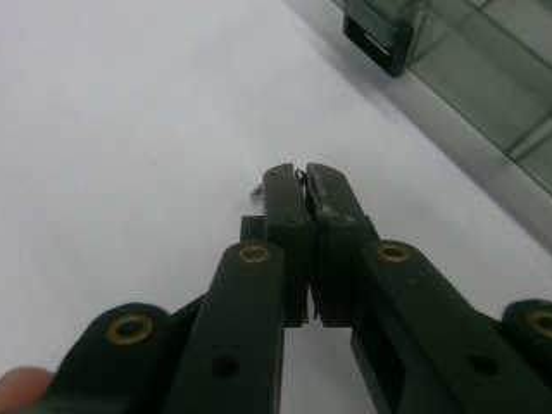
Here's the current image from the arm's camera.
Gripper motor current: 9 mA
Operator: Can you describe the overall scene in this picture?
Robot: A dark two-jawed gripper with brass-coloured rings at its joints reaches over a plain, pale surface, with its tips close together. A clear, compartmented plastic container with a dark latch-like piece sits in the upper right. A bit of what looks like a fingertip shows at the lower left edge.
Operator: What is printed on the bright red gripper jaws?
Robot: The jaws are black or dark grey, not red.
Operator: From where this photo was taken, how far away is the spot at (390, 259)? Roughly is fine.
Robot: About 3 inches
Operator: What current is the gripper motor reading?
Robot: The gripper motor current reads 9 mA.
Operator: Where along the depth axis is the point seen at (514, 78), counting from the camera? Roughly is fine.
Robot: About 4 inches
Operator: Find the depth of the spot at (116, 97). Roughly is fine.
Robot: About 6 inches
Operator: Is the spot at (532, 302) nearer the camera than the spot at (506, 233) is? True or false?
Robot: True
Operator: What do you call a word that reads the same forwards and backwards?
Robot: A palindrome
